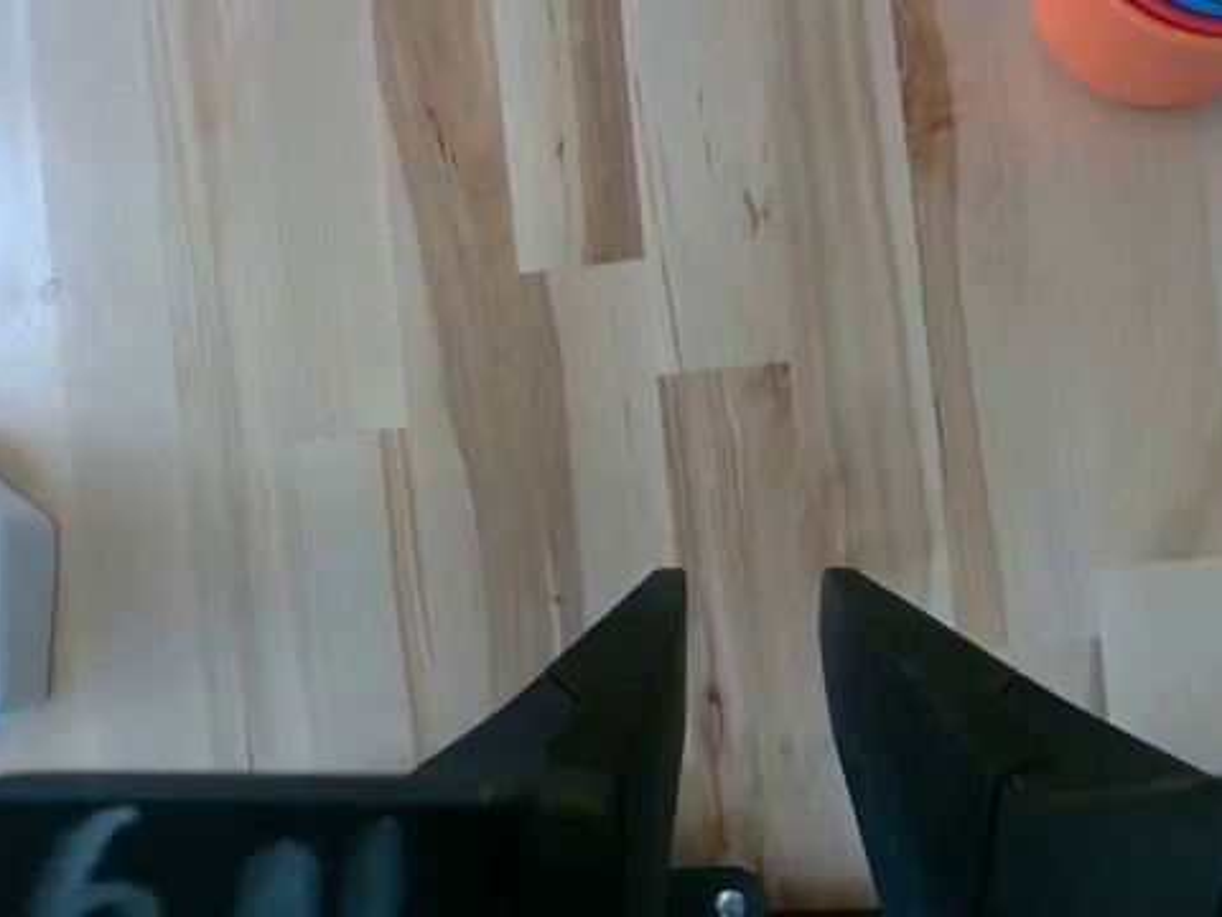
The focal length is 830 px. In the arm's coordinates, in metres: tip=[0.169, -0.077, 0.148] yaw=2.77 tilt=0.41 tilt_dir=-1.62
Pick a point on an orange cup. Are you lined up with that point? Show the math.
Orange cup: pixel (1154, 64)
Where the gripper would land: (788, 541)
Offset right in the image ≈ 0.100 m
Offset up in the image ≈ 0.130 m
Image right, in the arm's axes = (cos(yaw), sin(yaw)) = (cos(2.77), sin(2.77)) = (-0.932, 0.363)
Image up, in the arm's axes = (-sin(yaw), cos(yaw)) = (-0.363, -0.932)
Move = offset right × image right + offset up × image up = 0.100 × (-0.932, 0.363) + 0.130 × (-0.363, -0.932) = (-0.140, -0.085) m
Goal = tip + move = (0.169, -0.077) + (-0.140, -0.085) = (0.029, -0.162) m
Length of the move = √((-0.140)² + (-0.085)²) = 0.164 m
Lined up (within 0.02 m)? 0.164 ≥ 0.02, so no
